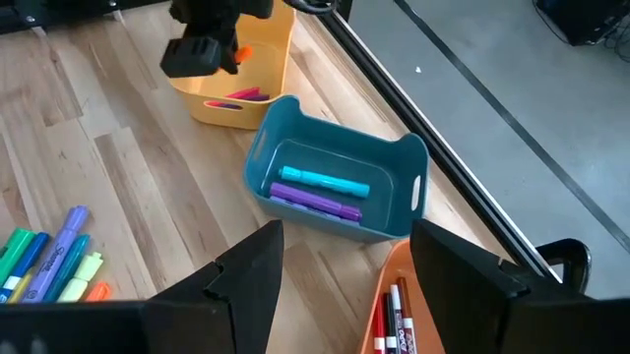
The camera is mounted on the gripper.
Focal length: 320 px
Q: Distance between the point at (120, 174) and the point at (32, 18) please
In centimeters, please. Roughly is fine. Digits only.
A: 28
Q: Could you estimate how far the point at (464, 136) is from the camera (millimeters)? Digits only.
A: 1660
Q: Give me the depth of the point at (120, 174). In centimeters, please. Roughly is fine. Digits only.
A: 39
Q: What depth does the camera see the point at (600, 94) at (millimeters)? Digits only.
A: 2022
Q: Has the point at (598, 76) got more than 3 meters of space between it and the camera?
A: No
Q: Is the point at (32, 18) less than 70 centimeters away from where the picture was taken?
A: Yes
